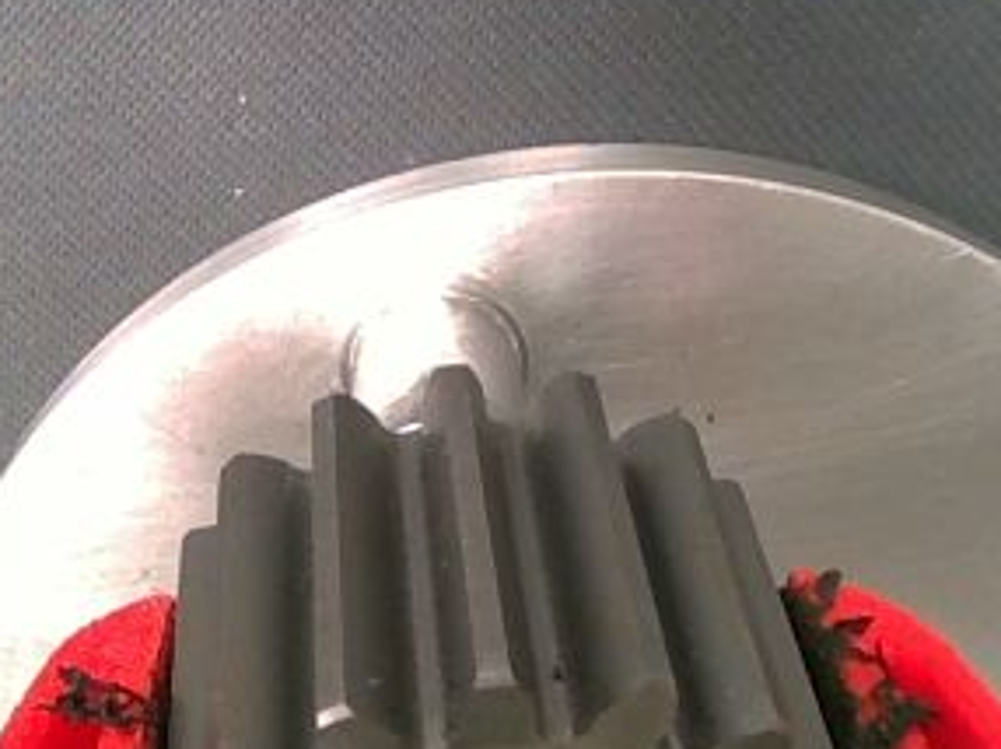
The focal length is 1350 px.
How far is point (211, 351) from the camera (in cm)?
11.8
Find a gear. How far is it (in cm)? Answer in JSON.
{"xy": [502, 743], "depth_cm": 7.5}
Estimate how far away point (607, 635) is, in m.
0.077
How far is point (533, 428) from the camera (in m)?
0.090
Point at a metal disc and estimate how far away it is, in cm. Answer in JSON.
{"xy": [936, 435], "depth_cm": 12.3}
